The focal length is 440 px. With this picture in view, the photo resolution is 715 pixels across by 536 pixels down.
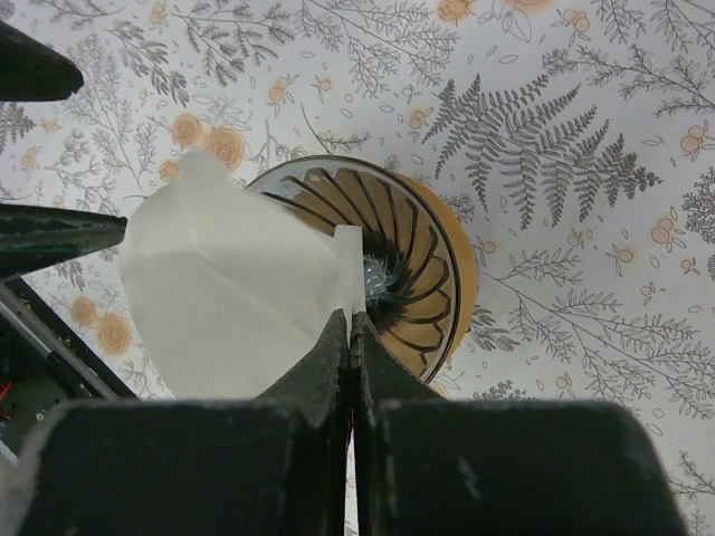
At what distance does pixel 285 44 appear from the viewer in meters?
0.348

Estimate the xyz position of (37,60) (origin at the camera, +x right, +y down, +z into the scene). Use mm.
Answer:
(-78, -51, 106)

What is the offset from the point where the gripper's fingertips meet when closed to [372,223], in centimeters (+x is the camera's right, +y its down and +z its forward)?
(1.0, -3.9, 5.2)

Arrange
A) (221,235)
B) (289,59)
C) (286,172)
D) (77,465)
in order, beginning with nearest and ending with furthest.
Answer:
(77,465) < (221,235) < (286,172) < (289,59)

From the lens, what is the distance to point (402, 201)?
172 millimetres

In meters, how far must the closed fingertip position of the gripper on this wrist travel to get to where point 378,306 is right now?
0.087

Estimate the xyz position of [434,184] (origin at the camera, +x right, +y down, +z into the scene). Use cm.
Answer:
(5.8, -6.2, 32.2)

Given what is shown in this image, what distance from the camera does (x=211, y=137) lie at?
37.0cm

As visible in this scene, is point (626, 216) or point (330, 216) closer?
point (330, 216)

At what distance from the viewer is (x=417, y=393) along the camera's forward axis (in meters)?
0.081

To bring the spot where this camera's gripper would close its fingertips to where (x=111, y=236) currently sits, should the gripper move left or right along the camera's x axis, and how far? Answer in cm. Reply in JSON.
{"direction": "left", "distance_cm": 6.2}

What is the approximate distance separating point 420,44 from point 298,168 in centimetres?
20.1

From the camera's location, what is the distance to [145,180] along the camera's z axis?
15.36 inches

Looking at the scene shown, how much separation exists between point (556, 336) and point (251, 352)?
0.223 metres

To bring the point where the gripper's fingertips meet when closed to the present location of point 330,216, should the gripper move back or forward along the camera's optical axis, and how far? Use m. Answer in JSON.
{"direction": "forward", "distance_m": 0.051}

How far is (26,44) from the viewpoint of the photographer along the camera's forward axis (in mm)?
102

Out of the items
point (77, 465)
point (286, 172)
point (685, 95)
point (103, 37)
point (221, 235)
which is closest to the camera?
point (77, 465)

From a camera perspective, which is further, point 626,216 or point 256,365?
point 626,216

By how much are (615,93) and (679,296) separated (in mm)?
140

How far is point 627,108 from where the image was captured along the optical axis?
0.285m

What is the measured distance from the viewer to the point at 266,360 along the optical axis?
0.176 meters

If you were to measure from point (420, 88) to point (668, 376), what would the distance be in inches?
10.29

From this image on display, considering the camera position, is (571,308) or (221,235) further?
(571,308)

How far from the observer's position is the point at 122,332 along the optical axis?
1.329 ft

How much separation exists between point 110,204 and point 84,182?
3.7 centimetres

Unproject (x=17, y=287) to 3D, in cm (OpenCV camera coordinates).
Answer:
(-34.5, 1.8, 44.1)

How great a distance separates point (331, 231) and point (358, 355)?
11.0 centimetres
